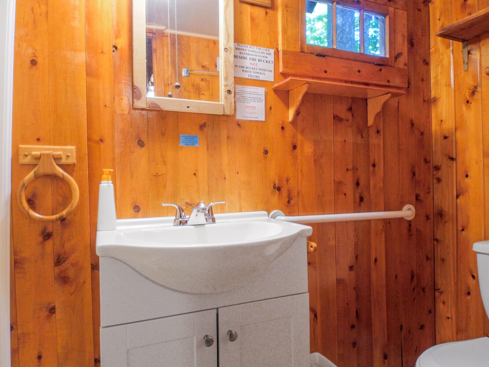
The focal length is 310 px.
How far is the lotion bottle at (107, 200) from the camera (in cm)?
100.8
